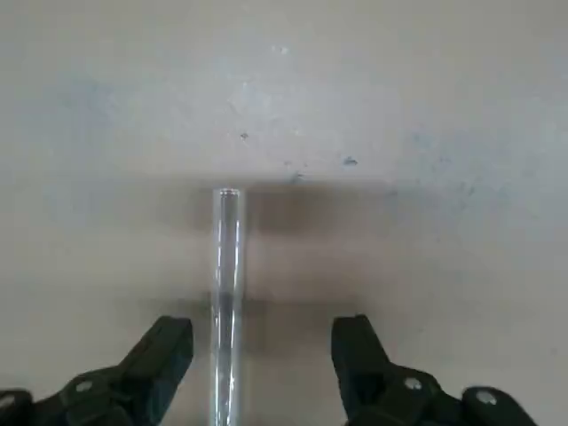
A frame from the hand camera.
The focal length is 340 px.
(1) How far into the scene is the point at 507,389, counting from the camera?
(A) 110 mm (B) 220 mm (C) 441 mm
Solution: B
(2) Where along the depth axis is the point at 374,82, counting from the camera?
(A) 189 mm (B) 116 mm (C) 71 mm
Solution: A
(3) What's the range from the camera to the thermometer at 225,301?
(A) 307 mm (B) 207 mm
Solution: B
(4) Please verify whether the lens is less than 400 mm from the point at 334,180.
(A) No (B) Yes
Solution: B
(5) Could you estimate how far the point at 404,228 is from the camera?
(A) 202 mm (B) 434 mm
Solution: A
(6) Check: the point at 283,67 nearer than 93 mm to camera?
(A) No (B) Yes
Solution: A
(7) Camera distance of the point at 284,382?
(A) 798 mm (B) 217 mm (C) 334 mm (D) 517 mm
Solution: B
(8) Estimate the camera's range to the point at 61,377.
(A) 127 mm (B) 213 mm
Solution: B
